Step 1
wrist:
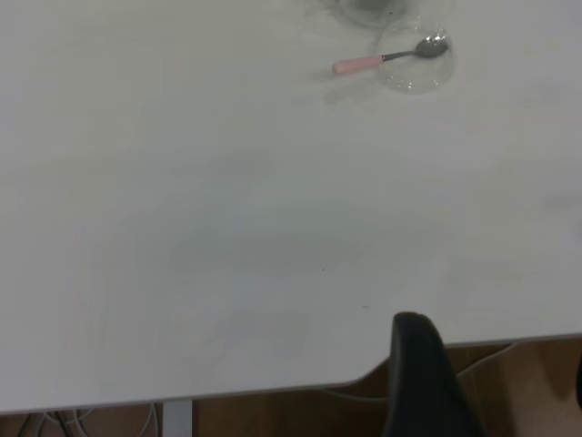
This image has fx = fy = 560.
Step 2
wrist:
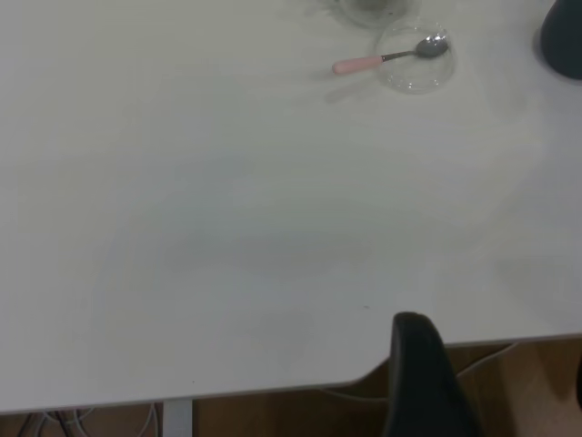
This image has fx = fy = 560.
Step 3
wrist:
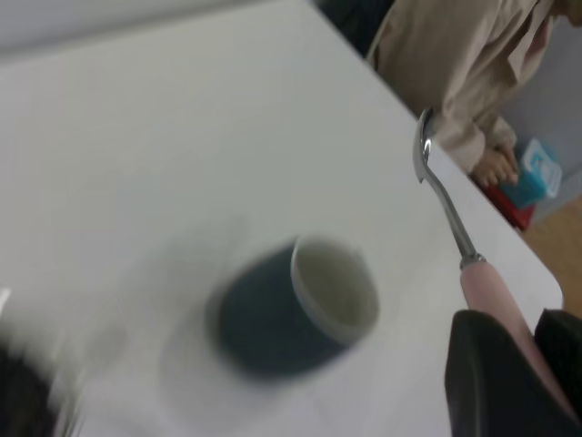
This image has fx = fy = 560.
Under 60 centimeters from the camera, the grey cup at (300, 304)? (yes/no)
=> yes
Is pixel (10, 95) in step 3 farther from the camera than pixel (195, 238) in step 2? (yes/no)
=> no
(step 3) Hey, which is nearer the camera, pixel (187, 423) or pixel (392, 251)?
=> pixel (187, 423)
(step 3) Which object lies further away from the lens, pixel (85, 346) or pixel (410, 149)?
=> pixel (410, 149)
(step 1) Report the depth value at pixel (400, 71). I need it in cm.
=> around 58.0 centimeters
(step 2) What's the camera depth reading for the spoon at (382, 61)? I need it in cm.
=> around 57.2 centimeters
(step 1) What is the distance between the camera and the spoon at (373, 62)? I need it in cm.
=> around 58.0 centimeters
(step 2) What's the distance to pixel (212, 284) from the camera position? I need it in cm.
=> around 48.3 centimeters
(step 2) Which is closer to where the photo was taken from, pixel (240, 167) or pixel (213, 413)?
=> pixel (240, 167)
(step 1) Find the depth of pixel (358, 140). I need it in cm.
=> around 54.6 centimeters
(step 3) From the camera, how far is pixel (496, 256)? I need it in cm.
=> around 75.4 centimeters
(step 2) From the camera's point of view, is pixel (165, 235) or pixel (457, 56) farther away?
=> pixel (457, 56)
